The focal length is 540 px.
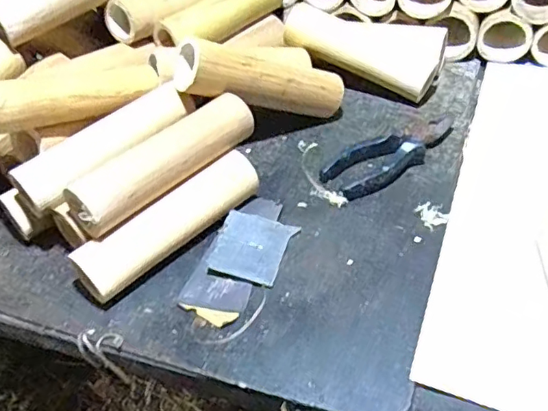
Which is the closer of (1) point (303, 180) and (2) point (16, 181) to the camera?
(2) point (16, 181)

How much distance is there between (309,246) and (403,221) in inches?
3.54

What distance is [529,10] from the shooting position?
622 mm

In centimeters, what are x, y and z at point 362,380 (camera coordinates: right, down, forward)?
(6.3, 12.5, 38.5)

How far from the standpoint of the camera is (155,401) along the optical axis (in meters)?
0.828

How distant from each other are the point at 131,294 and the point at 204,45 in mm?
234

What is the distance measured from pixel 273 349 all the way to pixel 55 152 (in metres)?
0.266

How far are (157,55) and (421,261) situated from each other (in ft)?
1.106

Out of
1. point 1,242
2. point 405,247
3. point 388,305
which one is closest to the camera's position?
point 388,305

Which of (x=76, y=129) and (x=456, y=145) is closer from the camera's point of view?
(x=76, y=129)

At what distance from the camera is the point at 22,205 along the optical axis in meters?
0.508

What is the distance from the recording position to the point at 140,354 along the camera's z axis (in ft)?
1.392

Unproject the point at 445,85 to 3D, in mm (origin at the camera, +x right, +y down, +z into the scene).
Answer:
(207, -145, 650)

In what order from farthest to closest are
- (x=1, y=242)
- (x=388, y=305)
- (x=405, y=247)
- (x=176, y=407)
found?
(x=176, y=407) → (x=1, y=242) → (x=405, y=247) → (x=388, y=305)

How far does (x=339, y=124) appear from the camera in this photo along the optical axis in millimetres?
612

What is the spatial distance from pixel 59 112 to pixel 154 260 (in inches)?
6.30

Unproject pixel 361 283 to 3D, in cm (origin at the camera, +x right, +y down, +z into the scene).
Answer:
(7.2, 6.5, 44.8)

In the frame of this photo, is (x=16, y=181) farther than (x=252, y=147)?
No

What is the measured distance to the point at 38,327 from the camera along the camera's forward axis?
0.454 m

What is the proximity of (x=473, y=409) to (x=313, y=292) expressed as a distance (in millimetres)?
146

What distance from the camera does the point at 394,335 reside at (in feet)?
1.338

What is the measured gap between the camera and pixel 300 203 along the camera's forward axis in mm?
525

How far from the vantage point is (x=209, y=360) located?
41.1 cm
